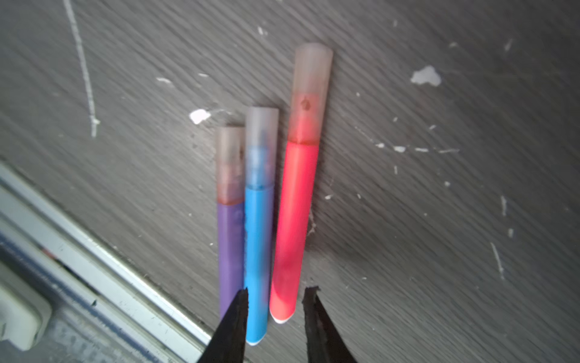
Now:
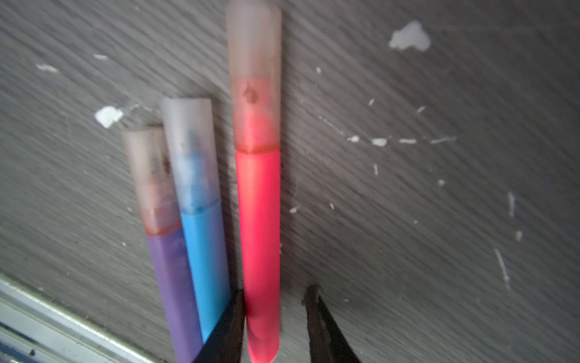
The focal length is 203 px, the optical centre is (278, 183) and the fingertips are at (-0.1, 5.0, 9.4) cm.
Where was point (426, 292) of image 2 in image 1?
[432, 277]
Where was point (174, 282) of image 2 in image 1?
[231, 244]
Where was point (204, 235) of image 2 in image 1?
[260, 208]
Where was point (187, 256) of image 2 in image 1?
[244, 225]
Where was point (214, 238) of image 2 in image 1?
[267, 211]
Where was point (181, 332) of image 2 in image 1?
[228, 284]
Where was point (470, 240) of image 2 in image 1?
[470, 233]
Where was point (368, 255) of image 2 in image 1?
[385, 239]
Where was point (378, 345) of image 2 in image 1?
[389, 323]
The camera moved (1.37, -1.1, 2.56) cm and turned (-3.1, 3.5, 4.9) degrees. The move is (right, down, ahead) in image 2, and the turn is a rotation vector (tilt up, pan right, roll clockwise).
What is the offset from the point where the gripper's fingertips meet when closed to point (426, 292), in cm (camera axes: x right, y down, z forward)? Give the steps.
Match in image 1: (432, 277)
Lens distortion: small
With the camera's turn undone = (432, 277) rotated by (3.1, -3.5, -4.9) degrees = (417, 248)
Parallax in y = 248 - 292 = -44 px
Pixels from centre = 248 - 183 = 65 px
Depth = (focal length * move down - pixels from centre * move ahead) / parallax = (203 * (-1.1) - 65 * 2.56) / (-44) = (-223.3 - 166.4) / (-44) = -389.7 / (-44) = 8.9 cm
Right of the camera: about 6.5 cm
Down from the camera: about 4.5 cm
From the fingertips = (right, down, depth) - fingertips = (6.5, 4.5, 8.9) - (-0.1, 5.0, 9.4) = (6.6, -0.5, -0.5) cm
Would the fingertips close on that exact spot? no
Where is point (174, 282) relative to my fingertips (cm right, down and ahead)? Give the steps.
Match in image 1: (231, 244)
Lens distortion: small
With the camera's turn undone = (231, 244) rotated by (3.1, -3.5, -4.9) degrees = (224, 237)
Parallax in x = 224 - 174 = 50 px
Pixels from centre = 224 - 278 = -54 px
Depth = (focal length * move right - pixels from centre * move ahead) / parallax = (203 * 1.37 - (-54) * 2.56) / 50 = (278.11 - (-138.24)) / 50 = 416.35 / 50 = 8.3 cm
Right of the camera: about -4.2 cm
Down from the camera: about 3.8 cm
From the fingertips = (right, down, depth) - fingertips = (-4.2, 3.8, 8.3) - (-0.1, 5.0, 9.4) = (-4.1, -1.2, -1.1) cm
Would the fingertips close on that exact spot? maybe
